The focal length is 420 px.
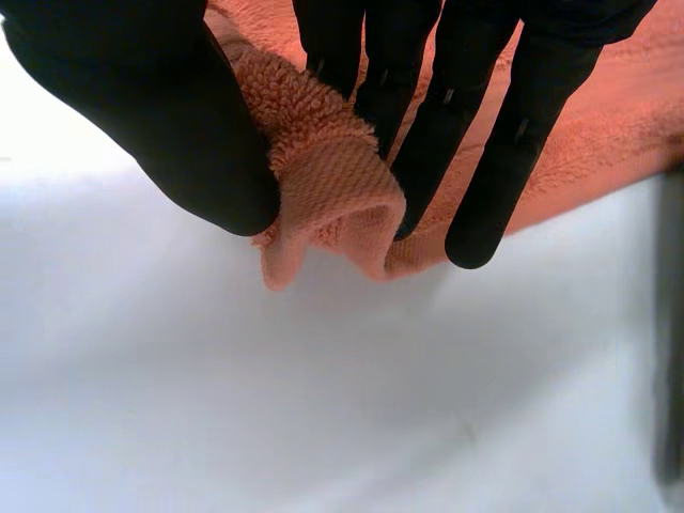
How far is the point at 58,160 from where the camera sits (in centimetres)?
16.3

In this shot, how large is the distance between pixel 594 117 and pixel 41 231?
0.813 feet

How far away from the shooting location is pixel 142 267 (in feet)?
0.534

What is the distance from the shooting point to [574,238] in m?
0.191

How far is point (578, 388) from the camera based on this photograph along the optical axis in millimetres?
182

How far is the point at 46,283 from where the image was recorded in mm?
159

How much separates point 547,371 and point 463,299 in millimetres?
48

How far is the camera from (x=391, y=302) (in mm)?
180

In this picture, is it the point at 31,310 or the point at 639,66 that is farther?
the point at 639,66

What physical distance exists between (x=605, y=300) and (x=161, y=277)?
0.192 metres

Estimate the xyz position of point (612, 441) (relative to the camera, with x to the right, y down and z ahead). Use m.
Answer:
(0.118, 0.081, 0.179)

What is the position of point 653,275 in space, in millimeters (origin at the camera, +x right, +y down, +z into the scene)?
(145, 10, 192)

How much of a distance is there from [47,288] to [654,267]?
0.850 ft

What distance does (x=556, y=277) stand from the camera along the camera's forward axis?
0.188m

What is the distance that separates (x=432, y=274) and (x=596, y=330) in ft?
0.263

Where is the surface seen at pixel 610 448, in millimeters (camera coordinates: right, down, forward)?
(117, 84, 179)

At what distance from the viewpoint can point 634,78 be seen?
207 millimetres

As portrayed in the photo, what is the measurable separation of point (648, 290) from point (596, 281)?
0.082 ft

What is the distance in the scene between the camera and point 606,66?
0.680 feet
